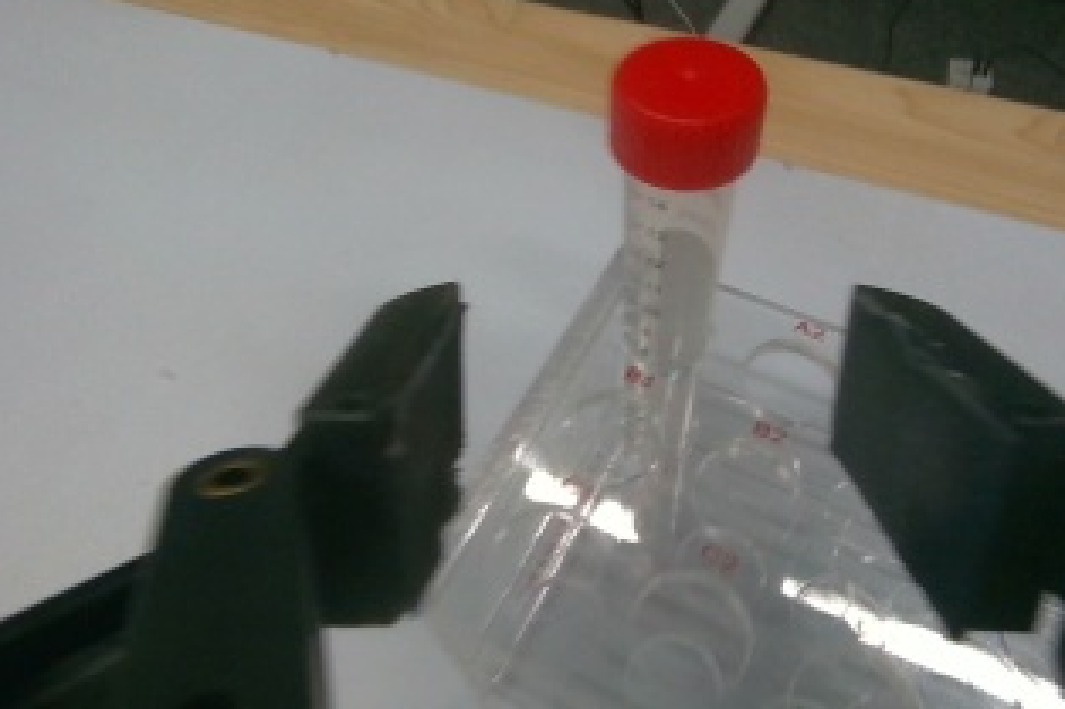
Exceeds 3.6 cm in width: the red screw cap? no
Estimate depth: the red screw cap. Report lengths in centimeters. 9.4
